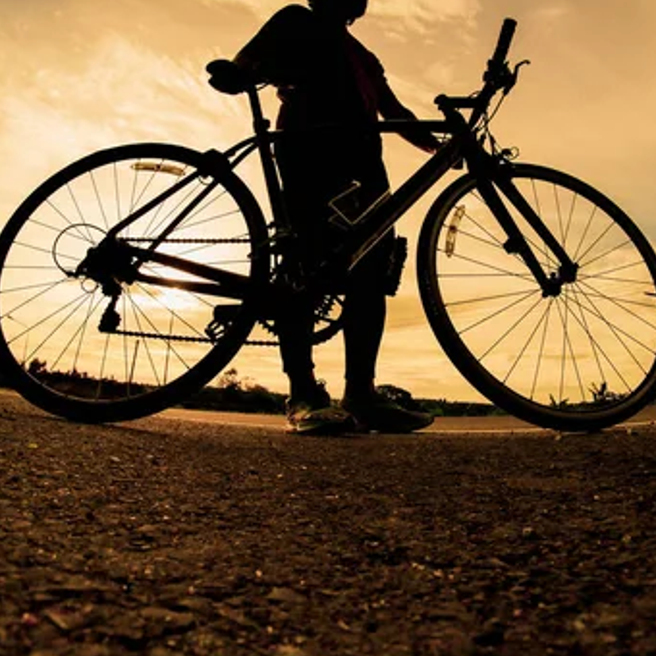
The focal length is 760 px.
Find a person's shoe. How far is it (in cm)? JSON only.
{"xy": [384, 415], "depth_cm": 219.2}
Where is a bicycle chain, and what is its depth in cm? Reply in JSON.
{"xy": [188, 338], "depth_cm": 194.2}
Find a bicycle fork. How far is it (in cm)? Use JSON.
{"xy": [518, 238], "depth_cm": 206.1}
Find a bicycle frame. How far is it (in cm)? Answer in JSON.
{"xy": [377, 213], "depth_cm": 196.1}
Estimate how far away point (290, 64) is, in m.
2.188
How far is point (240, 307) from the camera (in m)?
1.916
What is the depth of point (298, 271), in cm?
195.6
